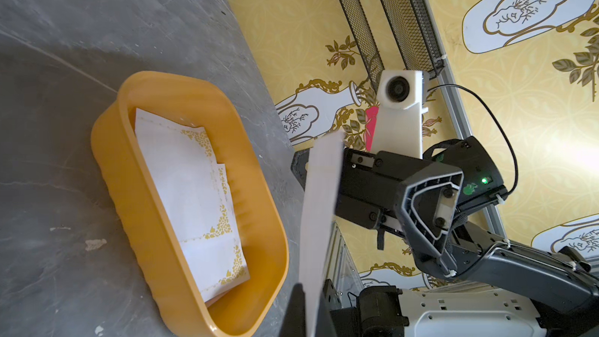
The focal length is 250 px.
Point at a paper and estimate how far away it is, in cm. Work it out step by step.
Pixel: (188, 176)
Opposite edges: (167, 119), (234, 286)
Apparent span = sqrt((234 - 167)^2 + (286 - 119)^2) = 180 px
Real span ≈ 19.7 cm
Depth = focal length * real span / apparent span = 250 * 19.7 / 180 = 27.4 cm
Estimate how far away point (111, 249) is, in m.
0.207
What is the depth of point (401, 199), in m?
0.169
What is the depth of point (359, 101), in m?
0.663
